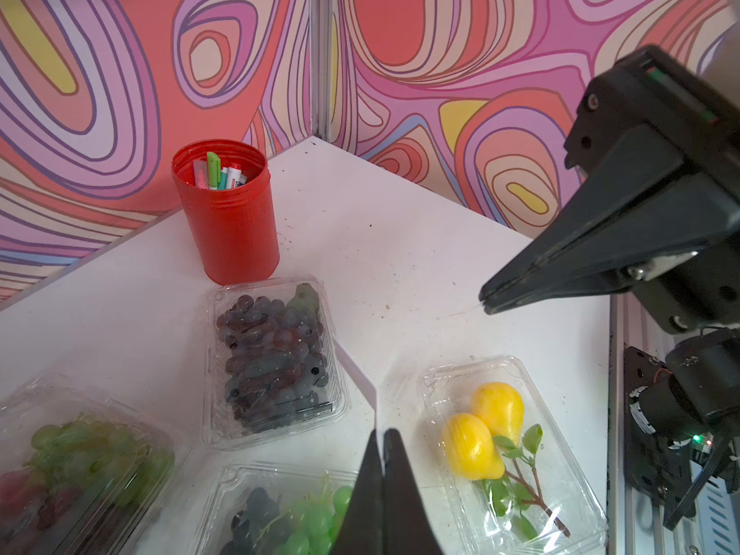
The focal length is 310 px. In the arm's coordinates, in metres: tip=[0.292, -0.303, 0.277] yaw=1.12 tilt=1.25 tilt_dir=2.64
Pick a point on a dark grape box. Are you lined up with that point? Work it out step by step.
Dark grape box: pixel (274, 378)
Spot straight below the gripper: (335, 548)
Error right in the image ≈ -0.075 m
Error up in the image ≈ 0.113 m
Image right, in the arm's axes = (cos(yaw), sin(yaw)) = (cos(1.12), sin(1.12)) = (0.436, 0.900)
Image up, in the arm's axes = (-sin(yaw), cos(yaw)) = (-0.900, 0.436)
Move = error right × image right + error up × image up = -0.075 × (0.436, 0.900) + 0.113 × (-0.900, 0.436) = (-0.134, -0.018) m
New position = tip + move = (0.292, -0.303) + (-0.134, -0.018) = (0.158, -0.321) m
Distance to move = √((-0.134)² + (-0.018)²) = 0.135 m
Lined up (within 0.02 m)? 0.135 ≥ 0.02, so no
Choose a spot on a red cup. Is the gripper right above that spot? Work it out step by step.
Red cup: pixel (231, 220)
Spot straight below the gripper: (335, 548)
Error right in the image ≈ -0.160 m
Error up in the image ≈ 0.273 m
Image right, in the arm's axes = (cos(yaw), sin(yaw)) = (cos(1.12), sin(1.12)) = (0.436, 0.900)
Image up, in the arm's axes = (-sin(yaw), cos(yaw)) = (-0.900, 0.436)
Move = error right × image right + error up × image up = -0.160 × (0.436, 0.900) + 0.273 × (-0.900, 0.436) = (-0.315, -0.025) m
New position = tip + move = (0.292, -0.303) + (-0.315, -0.025) = (-0.023, -0.328) m
Distance to move = √((-0.315)² + (-0.025)²) = 0.316 m
Lined up (within 0.02 m)? 0.316 ≥ 0.02, so no
